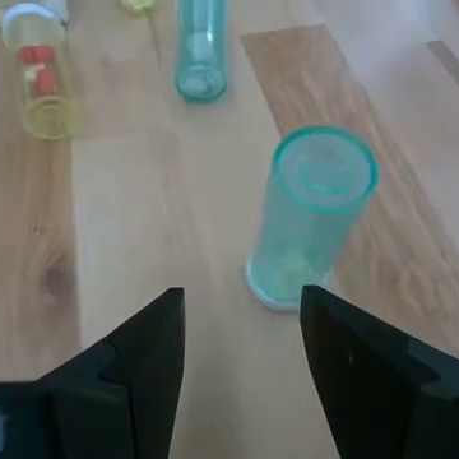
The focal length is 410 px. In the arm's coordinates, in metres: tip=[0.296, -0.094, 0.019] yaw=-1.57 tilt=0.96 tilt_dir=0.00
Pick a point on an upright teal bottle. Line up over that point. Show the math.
Upright teal bottle: at (305, 218)
Where the gripper would land: (242, 340)
Offset right in the picture ≈ 0.011 m
Offset up in the picture ≈ 0.009 m
Picture right, in the arm's axes = (cos(yaw), sin(yaw)) = (cos(-1.57), sin(-1.57)) = (0.001, -1.000)
Picture up, in the arm's axes = (-sin(yaw), cos(yaw)) = (1.000, 0.001)
Move = offset right × picture right + offset up × picture up = 0.011 × (0.001, -1.000) + 0.009 × (1.000, 0.001) = (0.009, -0.011) m
Target = tip + move = (0.296, -0.094) + (0.009, -0.011) = (0.305, -0.105) m
Length of the move = √(0.009² + (-0.011)²) = 0.014 m
Already lined up (within 0.02 m)? 0.014 < 0.02, so yes
